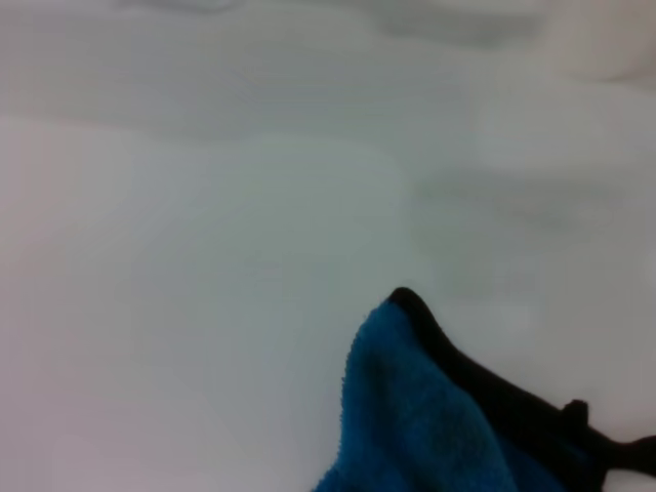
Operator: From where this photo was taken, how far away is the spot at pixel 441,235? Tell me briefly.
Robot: Its depth is about 0.253 m.
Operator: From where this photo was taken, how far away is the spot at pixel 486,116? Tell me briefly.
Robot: Its depth is about 0.276 m.
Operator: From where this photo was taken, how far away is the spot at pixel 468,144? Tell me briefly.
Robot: Its depth is about 0.271 m.
